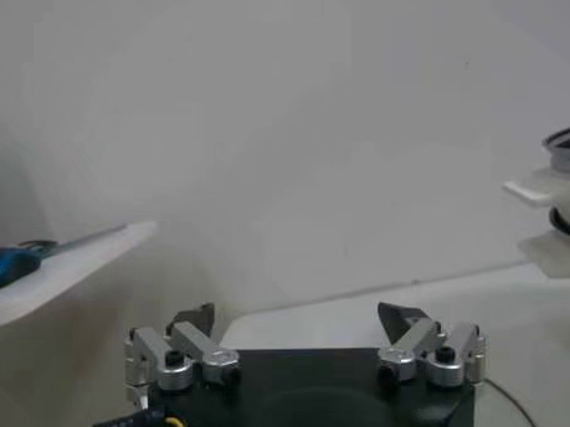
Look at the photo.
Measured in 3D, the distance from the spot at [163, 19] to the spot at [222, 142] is 9 inches.
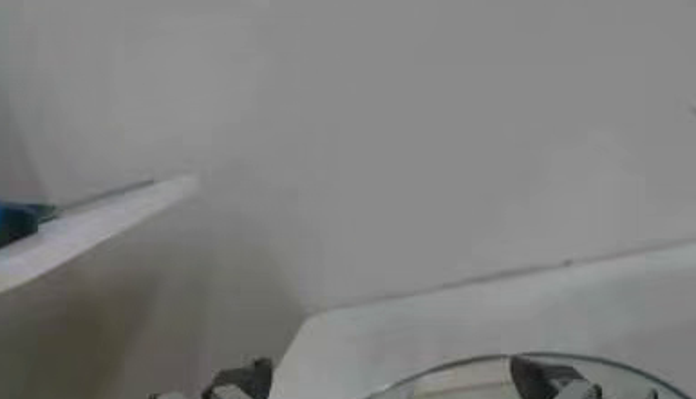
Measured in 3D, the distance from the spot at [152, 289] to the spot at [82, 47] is 13 inches.
